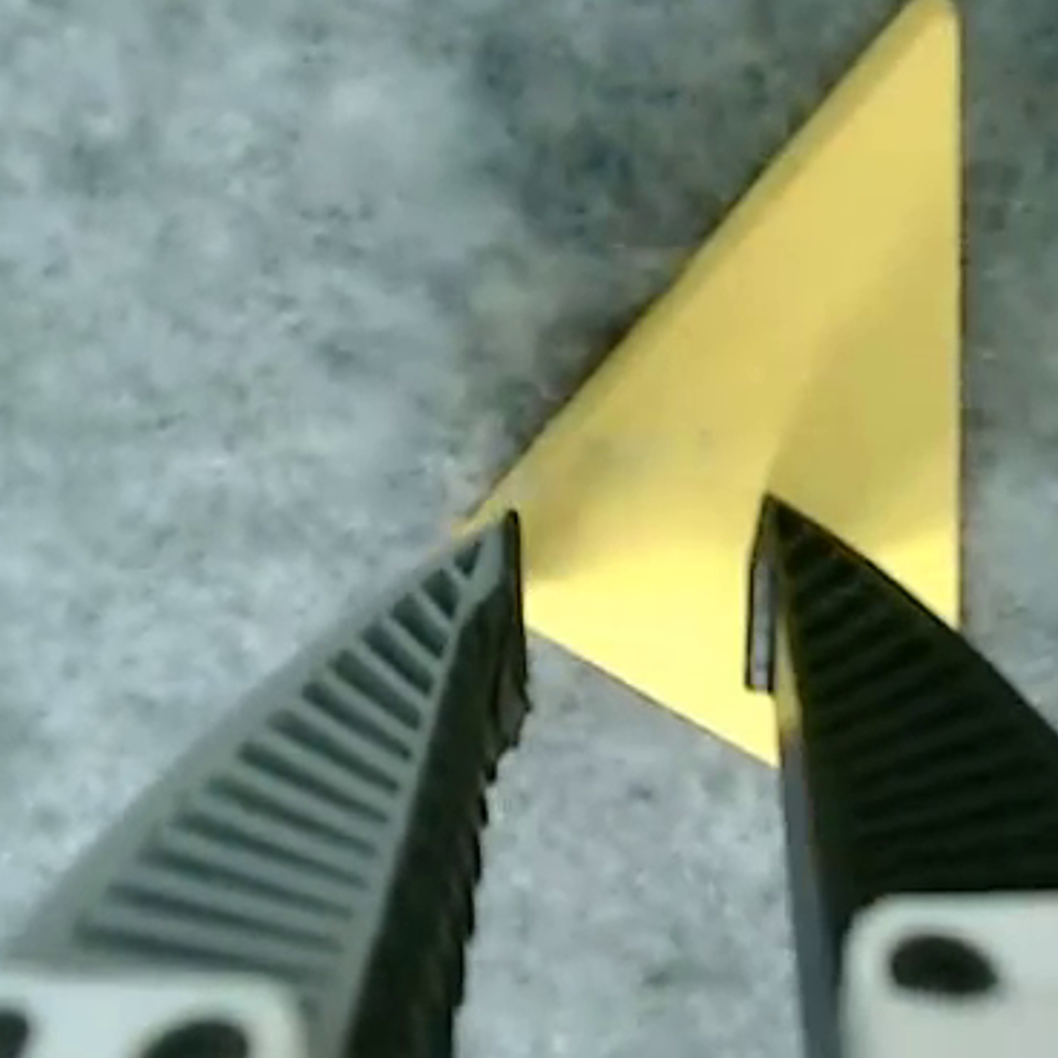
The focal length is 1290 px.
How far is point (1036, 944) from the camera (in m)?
0.075
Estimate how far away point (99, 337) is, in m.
0.129
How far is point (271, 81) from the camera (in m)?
0.117
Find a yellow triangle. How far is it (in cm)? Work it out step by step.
Position in the image: (797, 346)
Endpoints: (684, 267), (958, 500)
Size in the image = √((958 − 684)² + (500 − 267)²) = 360 px
True size ≈ 3.9 cm
Depth = focal length × true size / size in the image = 1290 × 3.9 / 360 = 14.0 cm
